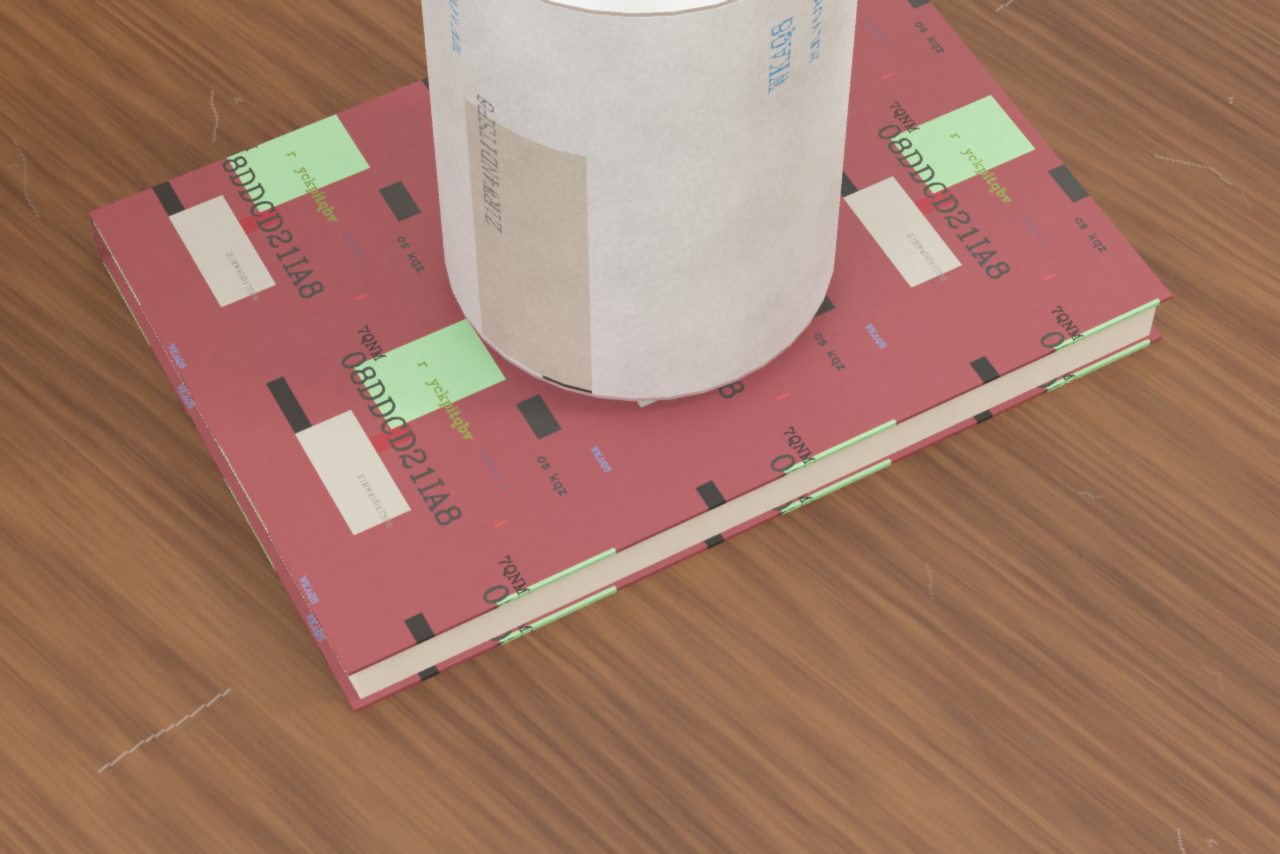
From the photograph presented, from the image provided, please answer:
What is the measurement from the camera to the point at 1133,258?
54.8cm

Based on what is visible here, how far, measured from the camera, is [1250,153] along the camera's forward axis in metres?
0.581

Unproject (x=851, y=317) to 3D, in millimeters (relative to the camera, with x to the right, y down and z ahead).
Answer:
(40, -21, 540)

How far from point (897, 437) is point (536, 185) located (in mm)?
94

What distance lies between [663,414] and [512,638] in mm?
50

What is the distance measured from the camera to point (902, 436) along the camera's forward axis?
53.5 cm

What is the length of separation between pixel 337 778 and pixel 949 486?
12.6 cm

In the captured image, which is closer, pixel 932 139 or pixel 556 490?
pixel 556 490

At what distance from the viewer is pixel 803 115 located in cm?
47.8

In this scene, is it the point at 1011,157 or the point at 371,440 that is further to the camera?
the point at 1011,157

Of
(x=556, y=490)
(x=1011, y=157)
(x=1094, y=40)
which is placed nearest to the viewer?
(x=556, y=490)

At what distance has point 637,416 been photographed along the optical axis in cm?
52.7

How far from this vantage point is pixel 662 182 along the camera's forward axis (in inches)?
18.65

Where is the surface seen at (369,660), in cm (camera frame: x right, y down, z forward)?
(-4.7, 4.0, 49.7)

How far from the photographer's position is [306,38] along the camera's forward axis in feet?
1.967

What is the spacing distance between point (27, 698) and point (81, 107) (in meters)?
0.139

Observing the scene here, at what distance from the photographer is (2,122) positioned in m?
0.586

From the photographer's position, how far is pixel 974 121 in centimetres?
56.8

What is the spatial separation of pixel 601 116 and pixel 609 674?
0.350 feet

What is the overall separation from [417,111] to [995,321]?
12.3 cm

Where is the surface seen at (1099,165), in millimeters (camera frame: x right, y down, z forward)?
(93, -53, 579)

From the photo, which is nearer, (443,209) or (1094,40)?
(443,209)

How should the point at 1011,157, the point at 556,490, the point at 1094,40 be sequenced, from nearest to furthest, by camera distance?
the point at 556,490
the point at 1011,157
the point at 1094,40
